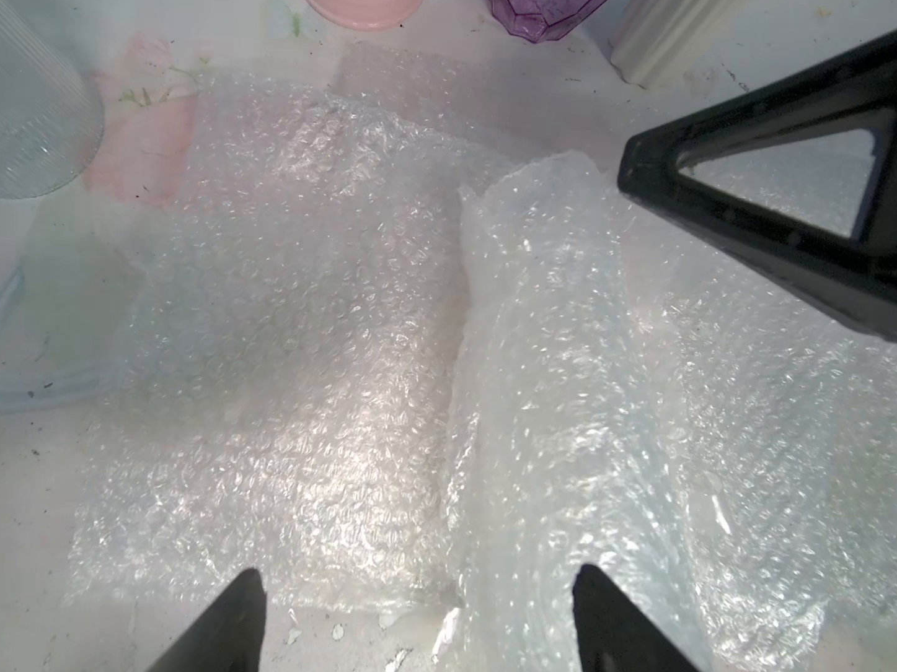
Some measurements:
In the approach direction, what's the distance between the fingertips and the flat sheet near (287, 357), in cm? 14cm
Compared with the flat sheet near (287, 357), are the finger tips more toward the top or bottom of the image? Bottom
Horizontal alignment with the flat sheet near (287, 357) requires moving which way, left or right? Left
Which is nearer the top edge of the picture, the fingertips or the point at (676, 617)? The fingertips
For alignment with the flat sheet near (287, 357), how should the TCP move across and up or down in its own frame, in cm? 8cm left; 3cm down
